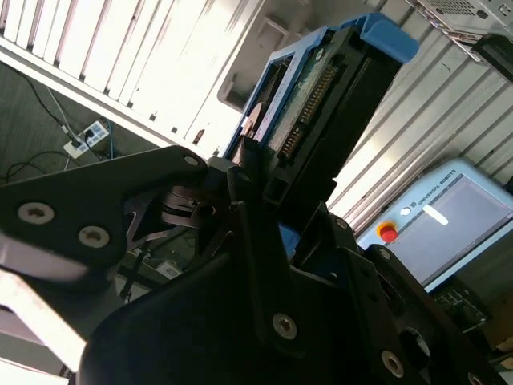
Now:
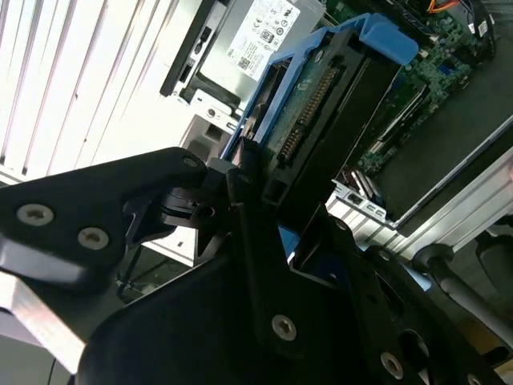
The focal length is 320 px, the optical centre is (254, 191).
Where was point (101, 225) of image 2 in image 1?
on the gripper
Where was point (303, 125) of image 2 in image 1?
moved
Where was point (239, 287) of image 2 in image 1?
on the gripper
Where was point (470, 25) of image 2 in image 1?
out of view
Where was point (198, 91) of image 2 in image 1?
out of view
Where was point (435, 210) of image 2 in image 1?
out of view
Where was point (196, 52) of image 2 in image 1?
out of view
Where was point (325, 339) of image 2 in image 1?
on the gripper
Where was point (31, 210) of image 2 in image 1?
on the gripper
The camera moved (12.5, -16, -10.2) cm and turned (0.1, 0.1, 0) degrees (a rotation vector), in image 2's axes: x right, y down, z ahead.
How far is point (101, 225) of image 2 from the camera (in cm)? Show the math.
In image 1: it moves with the camera, so can't triangulate
Estimated depth ≈ 7.2 cm
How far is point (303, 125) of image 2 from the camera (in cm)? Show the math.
In image 1: it moved, so can't triangulate
Estimated depth ≈ 11.9 cm
